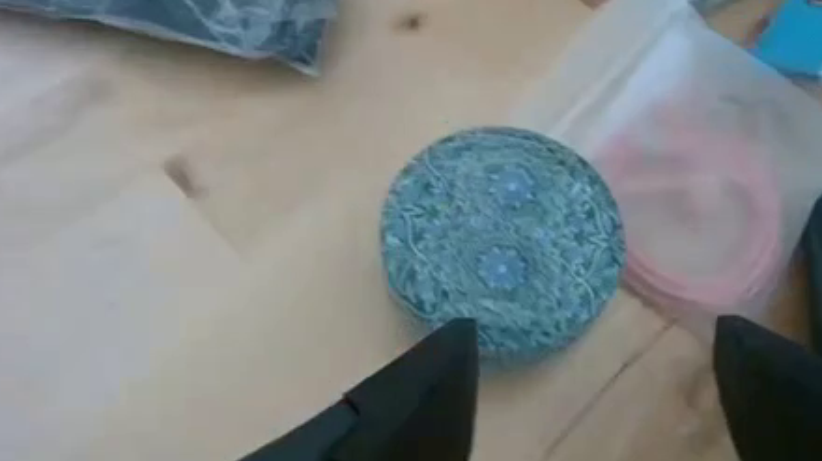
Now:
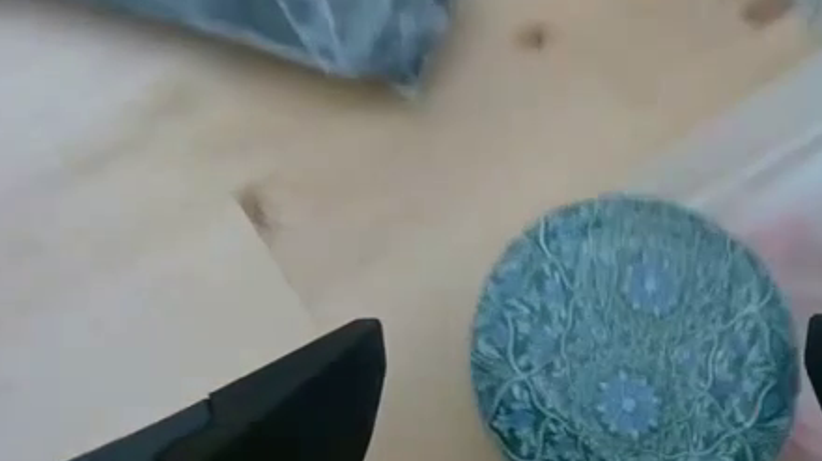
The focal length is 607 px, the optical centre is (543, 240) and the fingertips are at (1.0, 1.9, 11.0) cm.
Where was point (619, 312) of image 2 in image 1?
[489, 207]
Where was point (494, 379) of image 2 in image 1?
[399, 261]
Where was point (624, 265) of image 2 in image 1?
[491, 175]
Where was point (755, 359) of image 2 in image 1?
[591, 231]
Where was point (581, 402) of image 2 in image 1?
[467, 270]
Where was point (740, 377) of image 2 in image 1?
[581, 244]
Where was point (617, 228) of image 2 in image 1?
[483, 149]
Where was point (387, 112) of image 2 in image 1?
[290, 92]
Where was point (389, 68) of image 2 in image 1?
[289, 51]
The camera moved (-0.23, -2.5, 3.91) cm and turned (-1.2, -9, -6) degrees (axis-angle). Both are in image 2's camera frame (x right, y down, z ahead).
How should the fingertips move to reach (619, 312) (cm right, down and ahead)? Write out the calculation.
In image 1: (489, 207)
Lens distortion: small
With the camera's turn undone = (489, 207) rotated by (1.2, 9, 6) degrees = (589, 194)
Shift in y = 194 - 312 = -118 px
Pixels from centre = 194 - 240 = -46 px
Depth = (focal length · move down - pixels from centre · move ahead) / shift = (607 · (-2.5) - (-46) · 3.91) / (-118) = (-1517.5 - (-179.86)) / (-118) = -1337.64 / (-118) = 11.3 cm
Right of the camera = (x - centre x) · depth / focal length = (619 - 543) · 11.3 / 607 = 1.4 cm
Down from the camera = (y - centre y) · depth / focal length = (312 - 240) · 11.3 / 607 = 1.3 cm
Offset = (right, down, depth) - fingertips = (1.4, 1.3, 11.3) - (1.0, 1.9, 11.0) = (0.4, -0.6, 0.3) cm
Would closing now pinch that exact spot? maybe
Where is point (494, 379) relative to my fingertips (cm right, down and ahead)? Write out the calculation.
In image 1: (399, 261)
Lens distortion: small
With the camera's turn undone = (399, 261) rotated by (1.2, 9, 6) degrees = (496, 238)
Shift in y = 238 - 379 = -141 px
Pixels from centre = 238 - 240 = -2 px
Depth = (focal length · move down - pixels from centre · move ahead) / shift = (607 · (-2.5) - (-2) · 3.91) / (-141) = (-1517.5 - (-7.82)) / (-141) = -1509.68 / (-141) = 10.7 cm
Right of the camera = (x - centre x) · depth / focal length = (494 - 543) · 10.7 / 607 = -0.9 cm
Down from the camera = (y - centre y) · depth / focal length = (379 - 240) · 10.7 / 607 = 2.5 cm
Offset = (right, down, depth) - fingertips = (-0.9, 2.5, 10.7) - (1.0, 1.9, 11.0) = (-1.9, 0.6, -0.3) cm
Would closing now pinch that exact spot? yes
